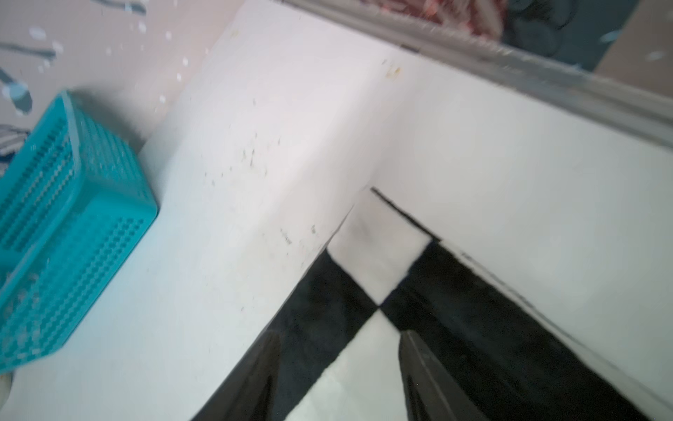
For the fingertips to be even with the teal basket at (78, 205), the arm must advance 17.4 centimeters.
To grasp the teal basket at (78, 205), the jaws have to slide left.
